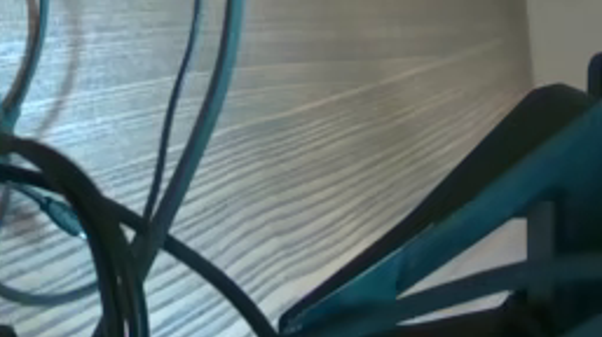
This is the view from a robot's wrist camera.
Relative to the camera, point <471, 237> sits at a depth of 15.9 centimetres.
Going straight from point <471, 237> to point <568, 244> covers 2.4 centimetres.
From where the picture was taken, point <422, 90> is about 65.2 centimetres away.
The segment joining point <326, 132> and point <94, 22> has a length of 21.7 centimetres.
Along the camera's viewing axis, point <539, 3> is 90.1 centimetres out.
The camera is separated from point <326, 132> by 51.4 centimetres.
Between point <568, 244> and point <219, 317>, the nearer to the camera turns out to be point <568, 244>.
